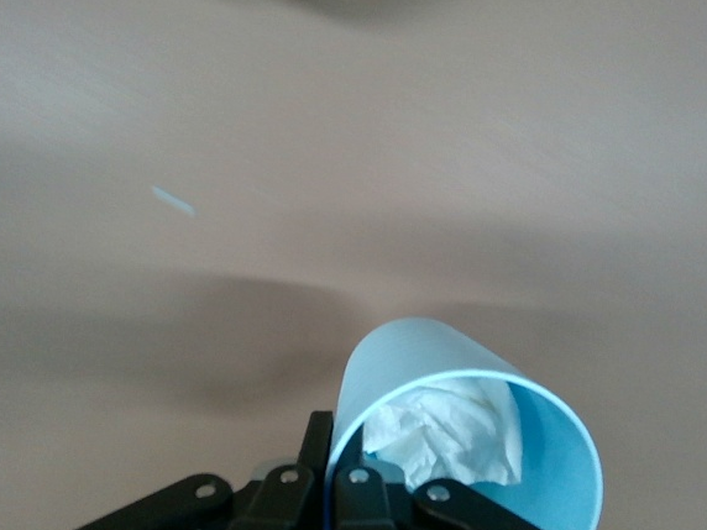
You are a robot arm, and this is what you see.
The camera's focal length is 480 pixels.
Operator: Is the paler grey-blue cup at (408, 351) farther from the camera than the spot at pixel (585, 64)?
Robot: no
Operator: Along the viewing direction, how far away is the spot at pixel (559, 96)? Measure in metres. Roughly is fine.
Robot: 0.25
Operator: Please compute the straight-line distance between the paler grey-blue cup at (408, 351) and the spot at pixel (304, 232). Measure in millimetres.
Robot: 102
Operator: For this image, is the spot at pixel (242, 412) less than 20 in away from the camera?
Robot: yes
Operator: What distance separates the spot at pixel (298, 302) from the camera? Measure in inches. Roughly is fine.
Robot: 10
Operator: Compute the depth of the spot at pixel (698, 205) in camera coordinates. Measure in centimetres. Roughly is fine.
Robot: 27
